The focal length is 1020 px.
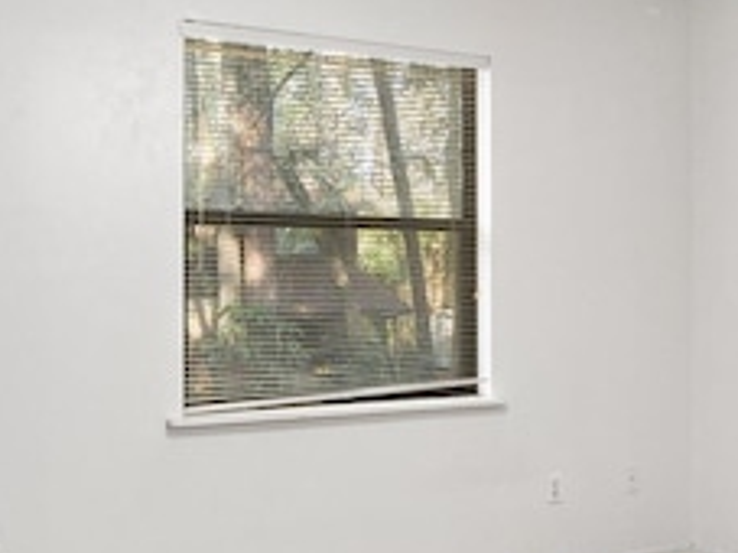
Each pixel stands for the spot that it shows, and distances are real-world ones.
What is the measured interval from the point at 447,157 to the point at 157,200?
1185 mm

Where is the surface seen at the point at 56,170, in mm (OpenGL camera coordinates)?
(-975, 327, -3160)

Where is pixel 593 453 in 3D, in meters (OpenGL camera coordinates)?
(0.91, -0.73, -4.18)

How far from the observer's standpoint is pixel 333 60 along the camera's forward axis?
12.1ft

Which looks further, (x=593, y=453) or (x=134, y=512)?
(x=593, y=453)

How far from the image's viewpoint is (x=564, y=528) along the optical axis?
13.5 feet

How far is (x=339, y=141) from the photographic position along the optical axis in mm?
3708

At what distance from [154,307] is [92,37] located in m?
0.88

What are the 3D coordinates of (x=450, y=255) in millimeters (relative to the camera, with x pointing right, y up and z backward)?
(309, 80, -3955)

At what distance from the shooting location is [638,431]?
430cm

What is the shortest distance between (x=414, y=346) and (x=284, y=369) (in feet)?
1.80

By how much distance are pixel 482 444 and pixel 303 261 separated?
1.01 m

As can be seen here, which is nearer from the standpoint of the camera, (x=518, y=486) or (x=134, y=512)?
(x=134, y=512)

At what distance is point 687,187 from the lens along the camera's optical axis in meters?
4.44

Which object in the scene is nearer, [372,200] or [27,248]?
[27,248]

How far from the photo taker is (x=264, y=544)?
3.49 metres

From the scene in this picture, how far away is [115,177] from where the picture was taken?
3253mm

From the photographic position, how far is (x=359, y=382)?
148 inches

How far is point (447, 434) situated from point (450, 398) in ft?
0.45

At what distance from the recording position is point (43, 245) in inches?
123

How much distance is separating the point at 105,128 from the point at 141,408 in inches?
35.6
